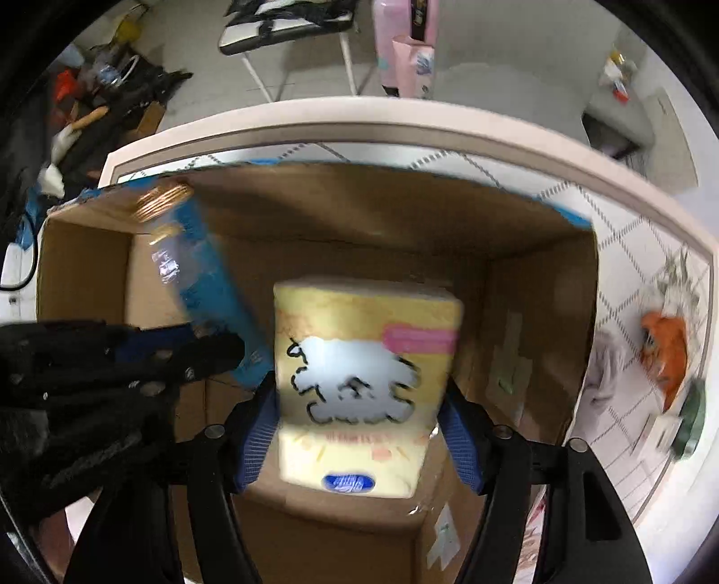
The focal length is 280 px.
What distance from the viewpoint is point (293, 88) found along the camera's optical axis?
0.875 metres

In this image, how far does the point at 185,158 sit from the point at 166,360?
0.211 metres

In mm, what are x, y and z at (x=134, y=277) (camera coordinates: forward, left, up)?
(198, 210, 26)

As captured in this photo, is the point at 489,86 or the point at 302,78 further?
the point at 302,78

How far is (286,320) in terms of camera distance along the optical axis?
0.097 metres

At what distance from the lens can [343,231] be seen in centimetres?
14.3

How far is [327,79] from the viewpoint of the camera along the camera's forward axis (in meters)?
0.854

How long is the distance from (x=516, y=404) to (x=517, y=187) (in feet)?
0.487

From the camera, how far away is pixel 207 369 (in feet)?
0.333

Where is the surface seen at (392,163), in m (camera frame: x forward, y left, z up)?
(0.173, -0.025, 0.098)

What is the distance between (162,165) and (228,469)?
0.279m

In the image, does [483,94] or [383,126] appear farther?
[483,94]

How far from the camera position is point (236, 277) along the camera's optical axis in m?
0.183

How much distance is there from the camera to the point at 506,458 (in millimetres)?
62

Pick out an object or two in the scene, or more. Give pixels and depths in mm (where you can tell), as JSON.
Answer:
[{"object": "grey cloth", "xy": [606, 373]}, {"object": "yellow tissue pack", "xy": [364, 354], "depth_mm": 95}]

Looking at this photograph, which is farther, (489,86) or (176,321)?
(489,86)

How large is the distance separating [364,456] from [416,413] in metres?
0.029

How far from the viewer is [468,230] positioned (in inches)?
4.14
